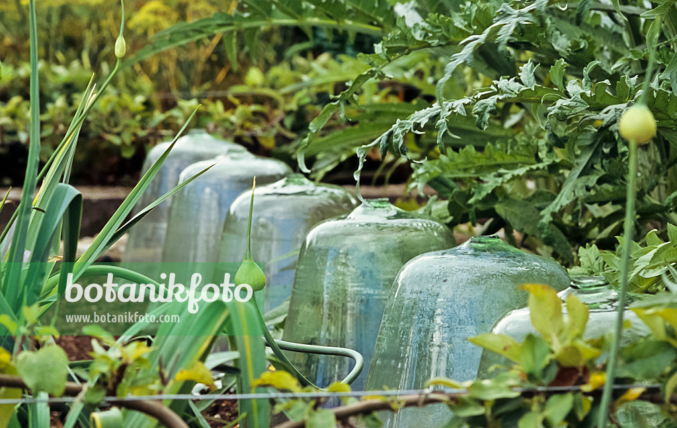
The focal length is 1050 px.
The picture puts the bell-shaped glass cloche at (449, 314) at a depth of 7 feet.
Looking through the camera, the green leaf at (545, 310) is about 5 feet away.
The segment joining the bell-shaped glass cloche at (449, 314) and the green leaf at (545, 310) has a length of 2 feet.
